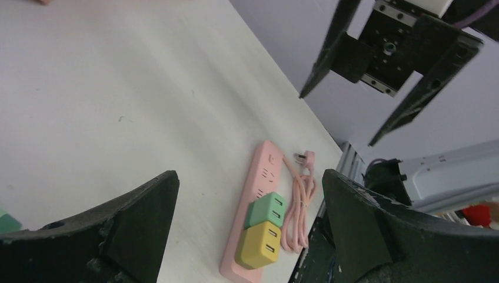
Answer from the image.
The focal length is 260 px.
between the socket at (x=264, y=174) and the teal plug at (x=267, y=207), the one farther from the fingertips is the socket.
In image terms, the vertical direction the yellow plug at (x=257, y=253) must move to reach the socket is up.
the depth move for the yellow plug at (x=257, y=253) to reach the socket, relative to the camera, is farther
